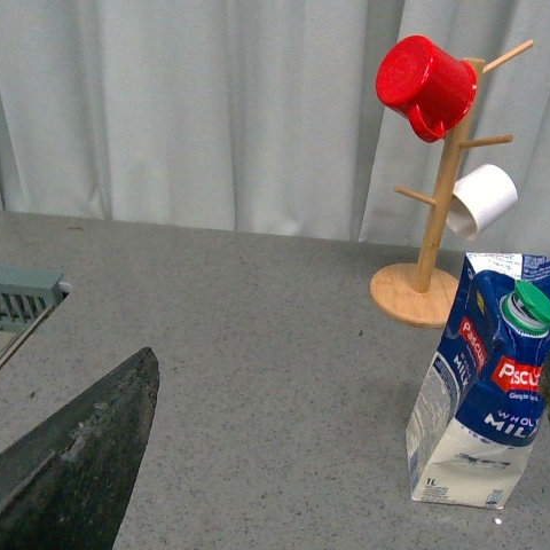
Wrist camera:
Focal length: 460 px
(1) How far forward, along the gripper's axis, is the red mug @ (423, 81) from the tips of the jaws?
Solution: 35.5 cm
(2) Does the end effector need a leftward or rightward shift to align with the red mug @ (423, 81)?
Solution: Right
